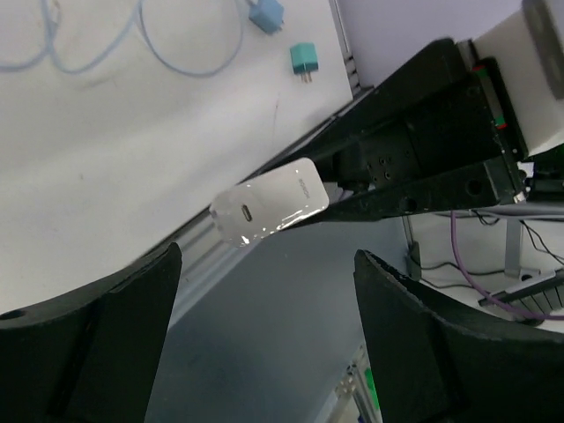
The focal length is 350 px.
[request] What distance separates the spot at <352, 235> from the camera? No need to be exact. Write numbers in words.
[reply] Seventy-six centimetres
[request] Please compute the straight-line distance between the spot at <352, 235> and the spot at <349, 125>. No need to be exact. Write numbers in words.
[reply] Fifty-nine centimetres
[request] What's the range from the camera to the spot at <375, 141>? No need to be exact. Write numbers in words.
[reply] Twenty-two centimetres
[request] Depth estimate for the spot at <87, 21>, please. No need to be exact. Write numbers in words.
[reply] Thirty-five centimetres
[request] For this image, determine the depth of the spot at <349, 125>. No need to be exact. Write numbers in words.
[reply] Nineteen centimetres
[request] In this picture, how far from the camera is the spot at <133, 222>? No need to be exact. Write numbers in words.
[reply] Forty centimetres
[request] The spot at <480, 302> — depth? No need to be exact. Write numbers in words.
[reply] Sixty-three centimetres
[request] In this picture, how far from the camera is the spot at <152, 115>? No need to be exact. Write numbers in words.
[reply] Forty-one centimetres
